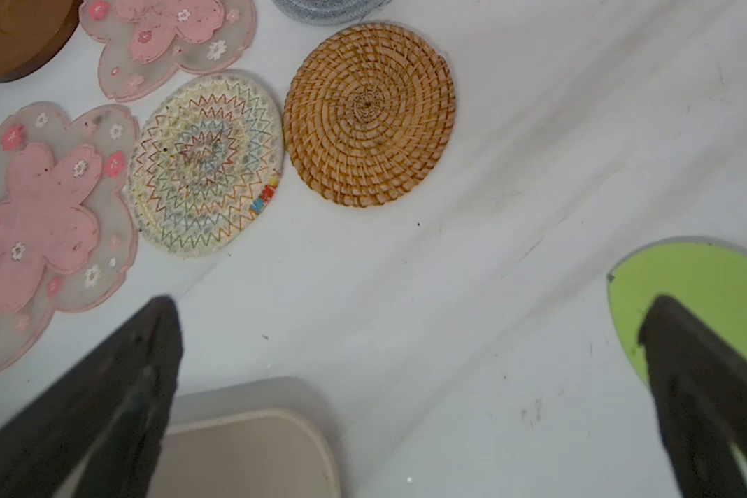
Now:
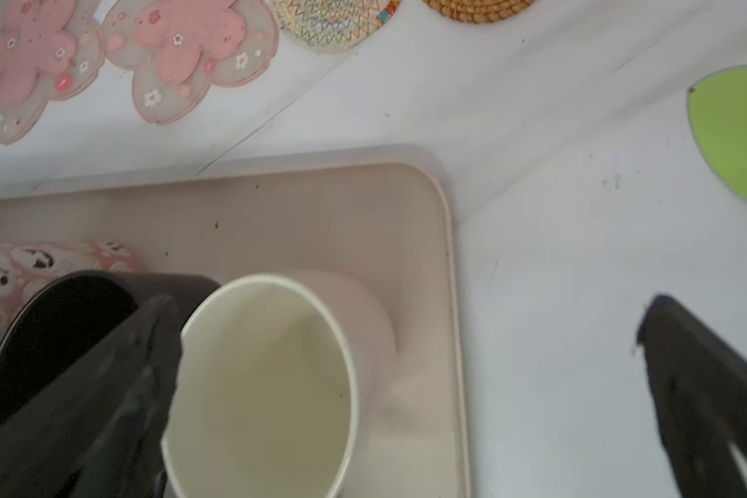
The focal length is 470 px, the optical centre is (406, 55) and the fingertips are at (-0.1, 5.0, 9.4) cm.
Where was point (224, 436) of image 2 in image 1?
out of view
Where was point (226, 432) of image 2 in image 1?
out of view
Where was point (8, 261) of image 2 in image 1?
out of view
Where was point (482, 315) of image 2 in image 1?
out of view
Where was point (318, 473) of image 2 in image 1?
out of view
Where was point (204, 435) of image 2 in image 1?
out of view
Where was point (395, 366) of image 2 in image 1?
out of view
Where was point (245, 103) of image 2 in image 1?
[94, 333]
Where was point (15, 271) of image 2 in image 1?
out of view
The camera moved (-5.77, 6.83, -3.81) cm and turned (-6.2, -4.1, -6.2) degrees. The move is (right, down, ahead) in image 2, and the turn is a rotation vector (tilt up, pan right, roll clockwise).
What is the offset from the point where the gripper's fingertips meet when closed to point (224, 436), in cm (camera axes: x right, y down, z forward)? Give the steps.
Same point in image 1: out of view, so can't triangulate
Depth by eye ≈ 20.3 cm
Right of the camera ≈ -7.9 cm
Down from the camera ≈ 15.4 cm
From the fingertips = (right, down, depth) - fingertips = (-7.9, 15.4, 20.3) - (-0.1, 5.0, 9.4) = (-7.8, 10.4, 10.9) cm
Between the fingers? no
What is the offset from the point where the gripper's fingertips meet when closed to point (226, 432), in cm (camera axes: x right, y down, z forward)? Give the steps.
Same point in image 1: out of view, so can't triangulate
Depth by eye ≈ 20.5 cm
Right of the camera ≈ -7.9 cm
Down from the camera ≈ 15.5 cm
From the fingertips = (right, down, depth) - fingertips = (-7.9, 15.5, 20.5) - (-0.1, 5.0, 9.4) = (-7.8, 10.5, 11.1) cm
Between the fingers? no
